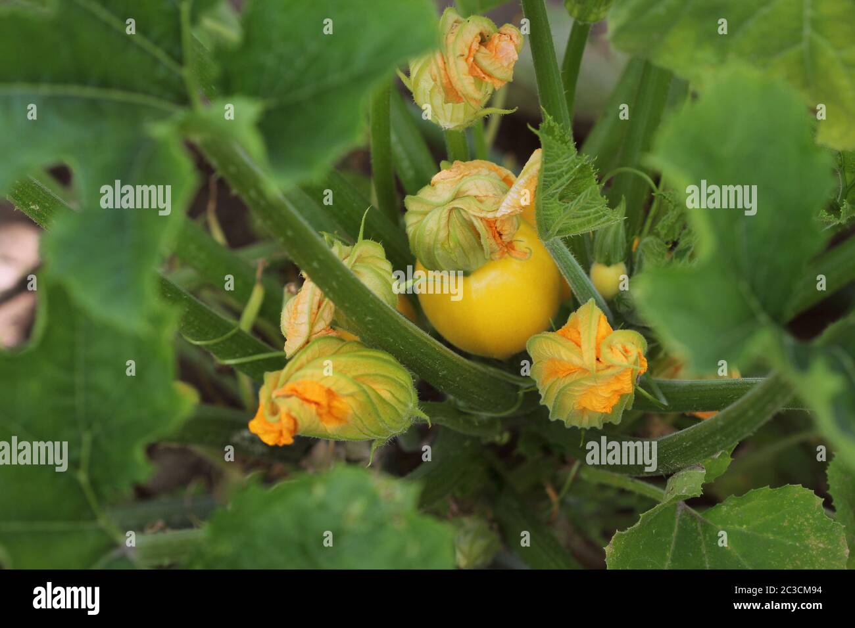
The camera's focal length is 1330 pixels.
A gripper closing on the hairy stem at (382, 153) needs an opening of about 1.3 cm.
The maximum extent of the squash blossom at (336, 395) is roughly 8.9 cm.
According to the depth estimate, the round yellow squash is 85.8 cm from the camera.
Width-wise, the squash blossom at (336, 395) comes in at 5.9 cm.
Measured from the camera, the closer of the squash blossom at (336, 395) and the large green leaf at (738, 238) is the large green leaf.
